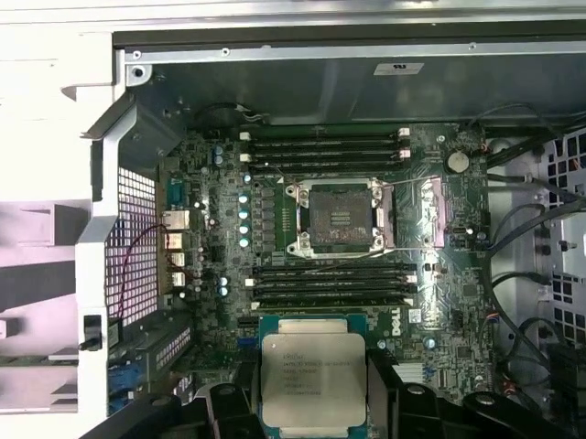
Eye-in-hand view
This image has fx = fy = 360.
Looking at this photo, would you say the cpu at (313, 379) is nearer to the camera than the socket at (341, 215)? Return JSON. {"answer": true}
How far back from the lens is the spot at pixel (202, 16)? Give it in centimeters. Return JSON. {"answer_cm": 37.4}
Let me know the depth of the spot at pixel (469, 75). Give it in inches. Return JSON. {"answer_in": 9.7}
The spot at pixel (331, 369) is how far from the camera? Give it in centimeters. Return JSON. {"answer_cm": 14.3}
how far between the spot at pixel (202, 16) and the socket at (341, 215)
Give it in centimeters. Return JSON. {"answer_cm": 25.2}
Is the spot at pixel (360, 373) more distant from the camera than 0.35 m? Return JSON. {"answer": false}
